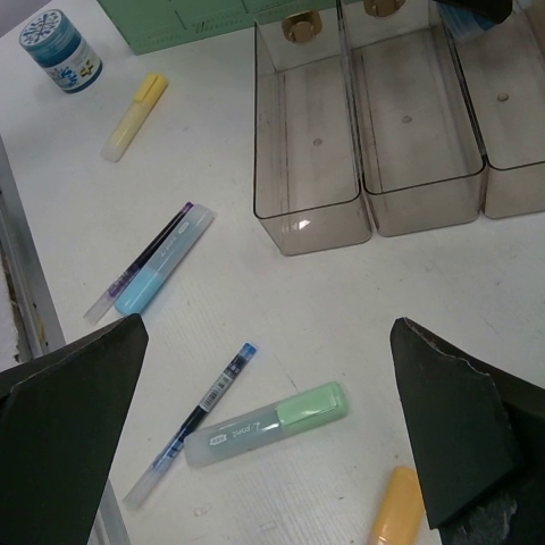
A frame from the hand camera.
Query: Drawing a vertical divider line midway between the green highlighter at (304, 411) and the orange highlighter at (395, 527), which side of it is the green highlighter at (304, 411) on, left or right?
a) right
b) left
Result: b
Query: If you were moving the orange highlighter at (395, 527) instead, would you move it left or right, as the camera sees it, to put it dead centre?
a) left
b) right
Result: a
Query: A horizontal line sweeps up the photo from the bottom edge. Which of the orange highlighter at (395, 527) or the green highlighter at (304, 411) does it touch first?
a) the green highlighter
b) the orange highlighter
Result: b
